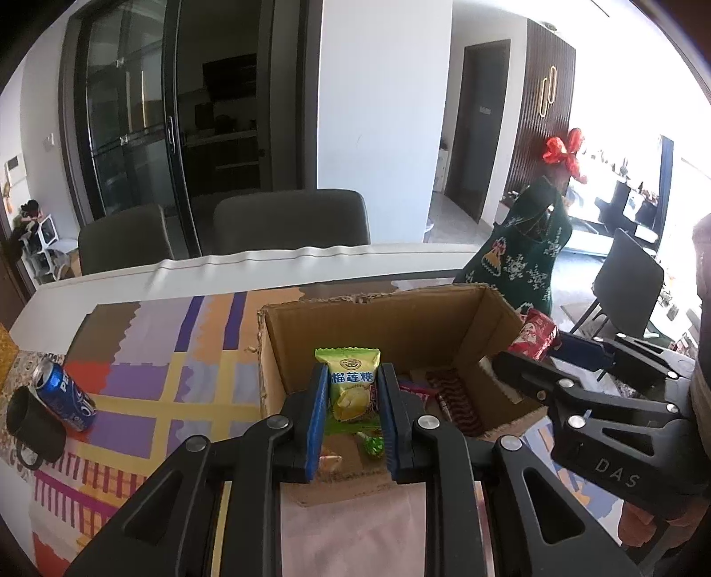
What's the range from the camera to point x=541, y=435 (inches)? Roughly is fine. 11in
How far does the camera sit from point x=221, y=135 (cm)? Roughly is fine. 244cm
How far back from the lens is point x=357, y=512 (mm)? 218mm
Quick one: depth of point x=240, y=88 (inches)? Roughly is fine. 90in
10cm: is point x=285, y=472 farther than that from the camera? no
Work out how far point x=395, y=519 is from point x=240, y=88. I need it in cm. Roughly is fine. 371cm
